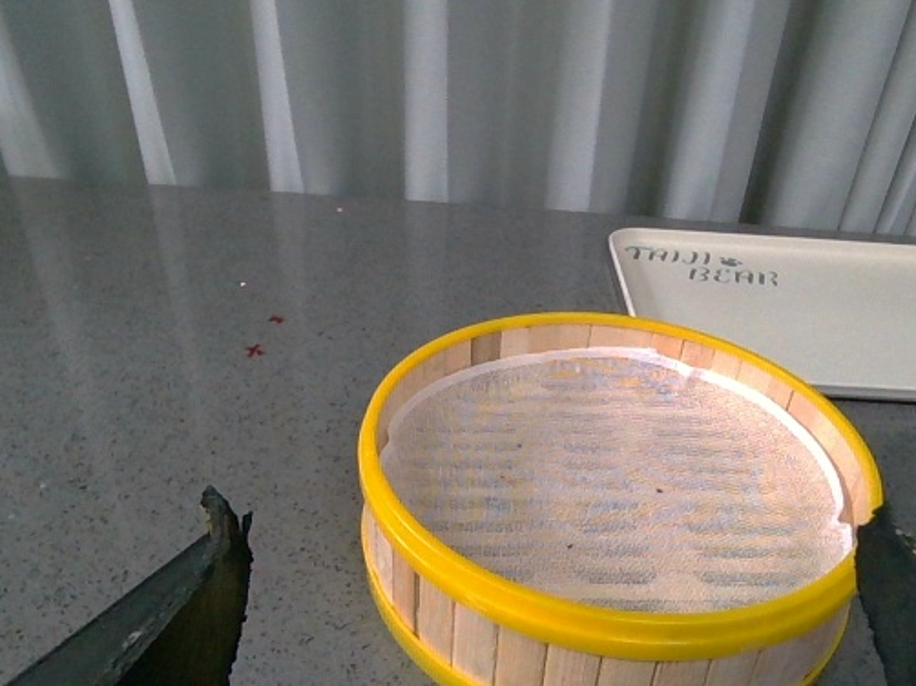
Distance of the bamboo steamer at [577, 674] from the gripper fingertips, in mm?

152

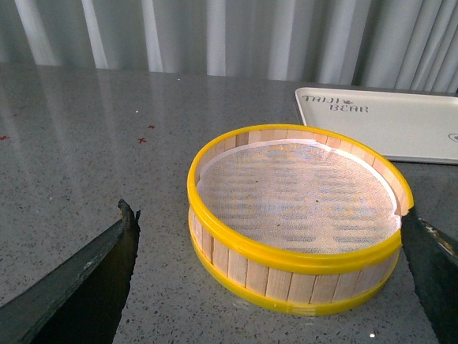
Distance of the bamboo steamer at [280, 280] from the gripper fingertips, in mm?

153

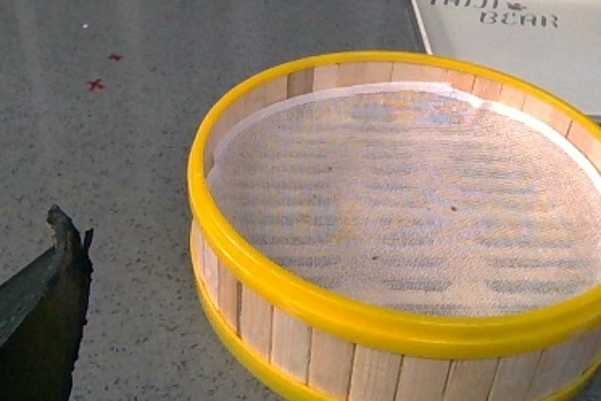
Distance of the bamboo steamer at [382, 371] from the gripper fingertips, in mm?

152

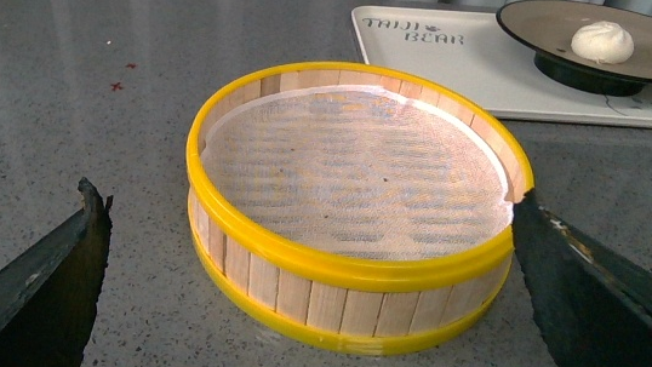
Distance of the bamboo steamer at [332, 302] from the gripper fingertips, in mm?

153

